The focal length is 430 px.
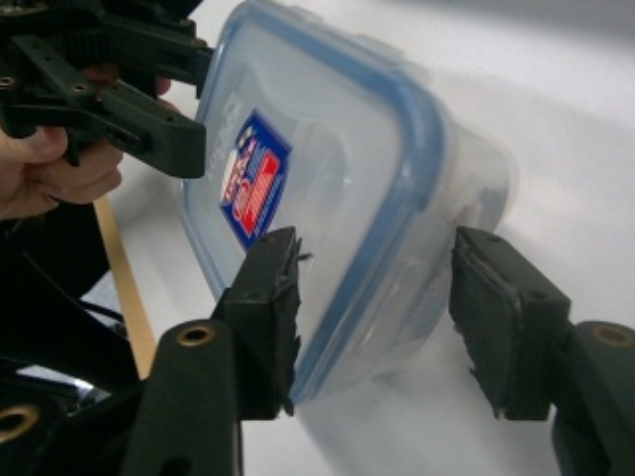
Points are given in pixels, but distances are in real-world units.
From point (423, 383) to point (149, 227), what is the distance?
0.679 feet

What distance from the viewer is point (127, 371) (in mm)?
572

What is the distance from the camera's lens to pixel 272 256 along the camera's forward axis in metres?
0.084

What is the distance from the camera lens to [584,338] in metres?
0.064

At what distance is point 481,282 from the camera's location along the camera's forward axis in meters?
0.080

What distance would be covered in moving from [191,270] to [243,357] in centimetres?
17.3

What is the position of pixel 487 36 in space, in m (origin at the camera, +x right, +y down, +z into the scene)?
(0.076, -0.091, 0.189)

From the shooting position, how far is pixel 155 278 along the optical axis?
251 millimetres

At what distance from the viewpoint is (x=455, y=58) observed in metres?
0.195

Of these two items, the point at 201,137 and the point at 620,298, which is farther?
the point at 201,137

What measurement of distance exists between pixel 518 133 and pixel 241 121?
0.343ft

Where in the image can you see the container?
(336, 187)

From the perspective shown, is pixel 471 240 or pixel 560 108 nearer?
pixel 471 240

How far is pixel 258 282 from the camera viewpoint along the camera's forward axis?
0.245 feet

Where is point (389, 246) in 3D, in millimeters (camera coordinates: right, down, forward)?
(15, 2, 87)

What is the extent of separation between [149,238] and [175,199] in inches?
1.15

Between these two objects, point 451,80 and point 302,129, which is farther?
point 451,80

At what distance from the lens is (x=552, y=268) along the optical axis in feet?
0.430
